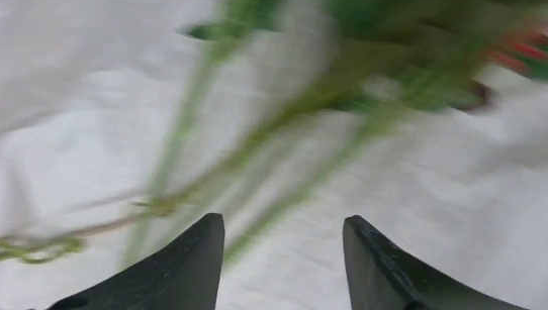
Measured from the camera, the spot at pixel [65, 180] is 309 mm away.
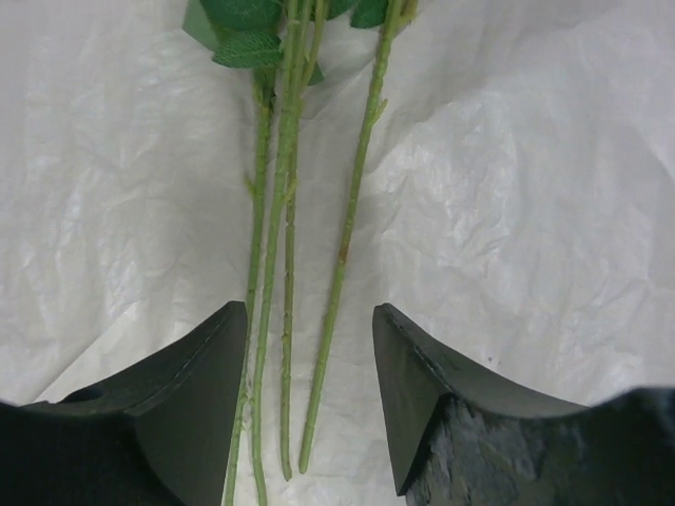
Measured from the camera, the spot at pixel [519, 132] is 261 mm away.
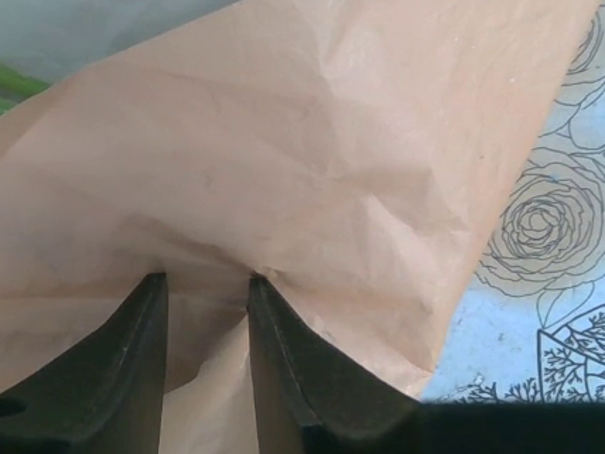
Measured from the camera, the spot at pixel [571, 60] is 137 mm away.
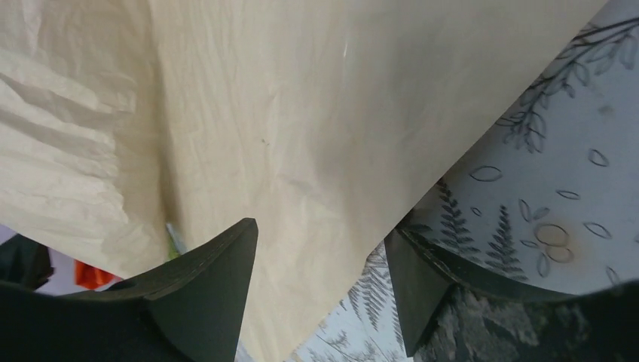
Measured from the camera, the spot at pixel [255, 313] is 339 mm away.
